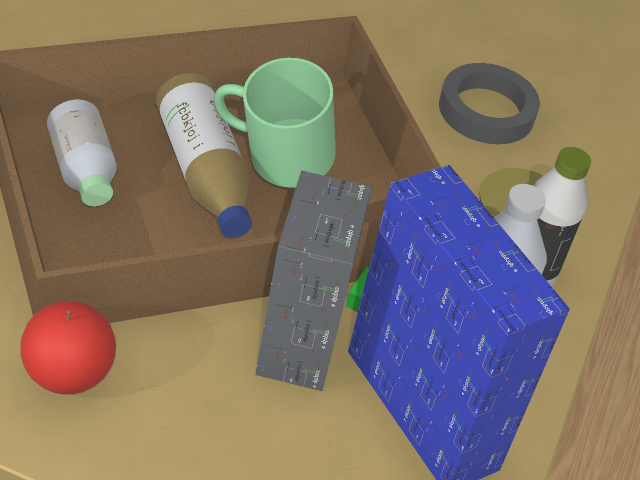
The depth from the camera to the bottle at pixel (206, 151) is 4.2 ft.
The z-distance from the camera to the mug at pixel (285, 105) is 4.3 ft.
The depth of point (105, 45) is 4.4 ft.
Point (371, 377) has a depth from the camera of 3.8 ft.
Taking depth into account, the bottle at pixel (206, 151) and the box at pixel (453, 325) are 1.2 ft apart.
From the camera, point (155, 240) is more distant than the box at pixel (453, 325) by 0.8 ft.
